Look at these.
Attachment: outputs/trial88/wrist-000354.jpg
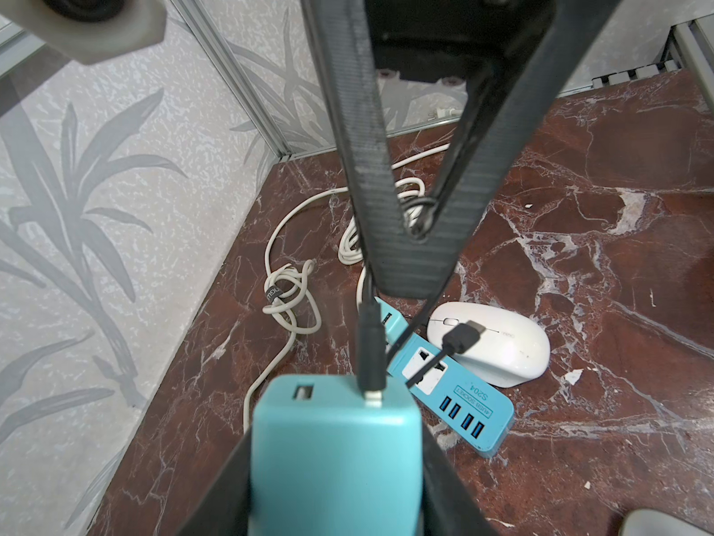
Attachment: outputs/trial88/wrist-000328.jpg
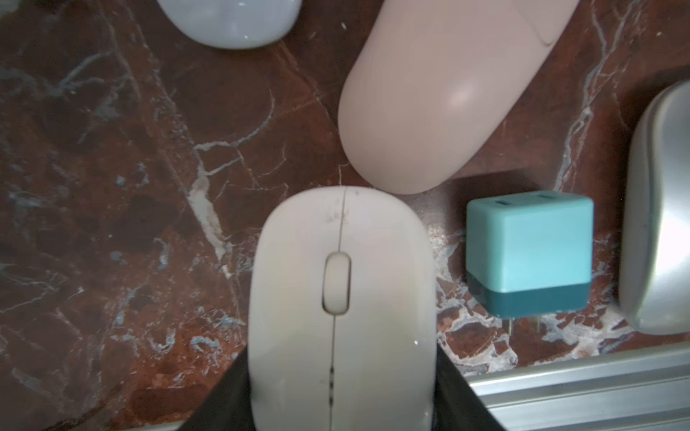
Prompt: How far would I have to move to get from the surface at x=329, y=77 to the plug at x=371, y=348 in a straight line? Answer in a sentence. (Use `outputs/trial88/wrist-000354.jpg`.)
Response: The straight-line distance between the surface at x=329, y=77 and the plug at x=371, y=348 is 2.3 inches.

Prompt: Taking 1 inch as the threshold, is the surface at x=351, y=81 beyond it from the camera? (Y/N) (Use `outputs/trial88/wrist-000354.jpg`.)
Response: Y

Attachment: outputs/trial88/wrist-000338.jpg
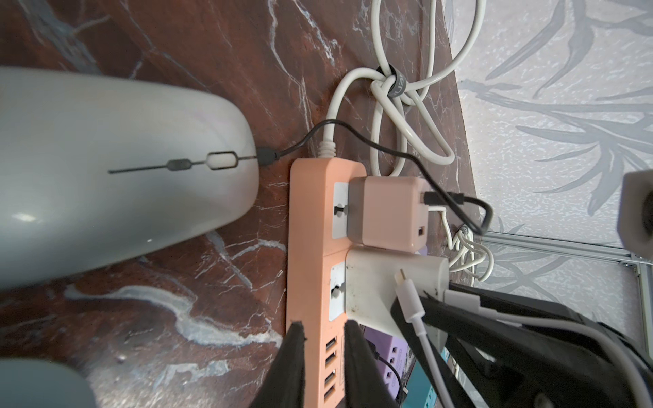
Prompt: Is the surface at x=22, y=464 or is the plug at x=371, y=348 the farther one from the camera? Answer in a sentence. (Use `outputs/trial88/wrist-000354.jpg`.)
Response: Between the surface at x=22, y=464 and the plug at x=371, y=348, the more distant from the lens is the surface at x=22, y=464.

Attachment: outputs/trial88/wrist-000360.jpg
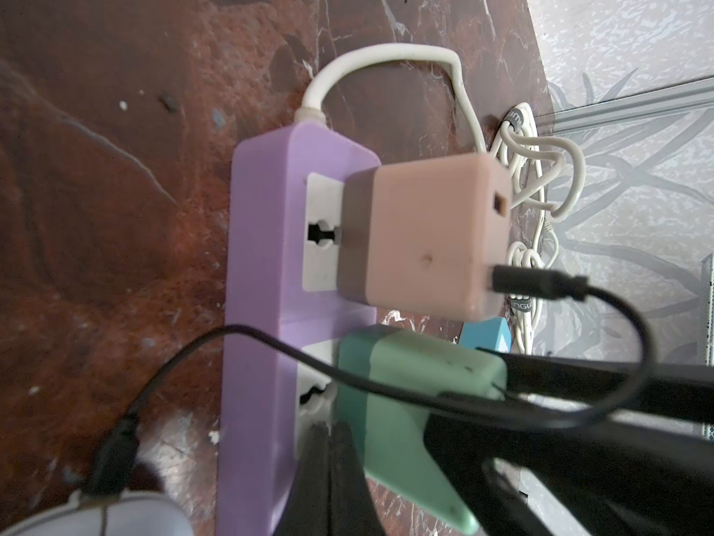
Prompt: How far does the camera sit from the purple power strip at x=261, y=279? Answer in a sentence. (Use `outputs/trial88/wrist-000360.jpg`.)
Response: The purple power strip at x=261, y=279 appears at a camera distance of 3.5 inches.

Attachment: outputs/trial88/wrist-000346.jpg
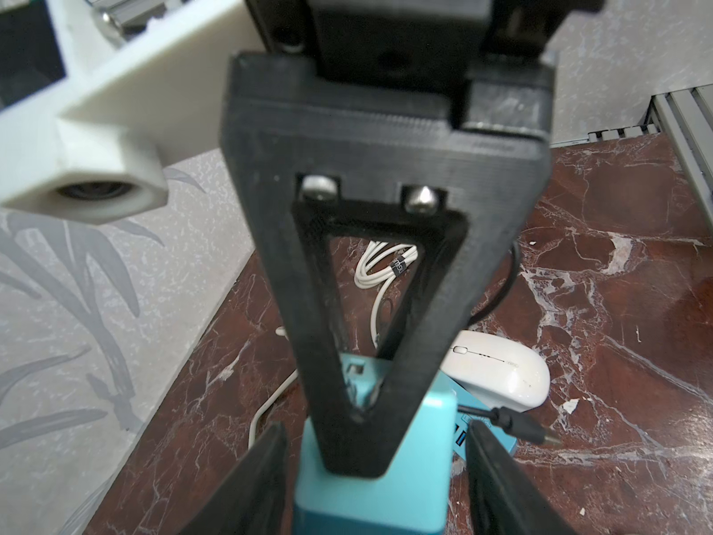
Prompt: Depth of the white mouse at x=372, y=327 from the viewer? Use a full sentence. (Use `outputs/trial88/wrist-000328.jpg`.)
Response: The camera's distance to the white mouse at x=372, y=327 comes out to 2.6 inches.

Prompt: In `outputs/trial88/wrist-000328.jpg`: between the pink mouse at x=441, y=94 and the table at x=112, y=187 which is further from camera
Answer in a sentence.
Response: Of the pink mouse at x=441, y=94 and the table at x=112, y=187, the one with the larger depth is the table.

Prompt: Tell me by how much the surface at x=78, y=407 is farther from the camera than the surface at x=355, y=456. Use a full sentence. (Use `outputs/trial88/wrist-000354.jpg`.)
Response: The depth of the surface at x=78, y=407 minus the depth of the surface at x=355, y=456 comes out to 13.7 inches.

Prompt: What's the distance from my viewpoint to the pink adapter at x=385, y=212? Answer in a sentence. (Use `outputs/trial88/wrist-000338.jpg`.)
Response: In camera coordinates, the pink adapter at x=385, y=212 has a depth of 5.3 inches.

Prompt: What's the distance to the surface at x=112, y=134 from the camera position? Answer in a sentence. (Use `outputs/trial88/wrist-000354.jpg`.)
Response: Looking through the camera, the surface at x=112, y=134 is about 18.1 inches away.

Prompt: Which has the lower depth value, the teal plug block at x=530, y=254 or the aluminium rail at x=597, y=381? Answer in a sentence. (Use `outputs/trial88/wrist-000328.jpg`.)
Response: Between the teal plug block at x=530, y=254 and the aluminium rail at x=597, y=381, the one that comes first in depth is the teal plug block.

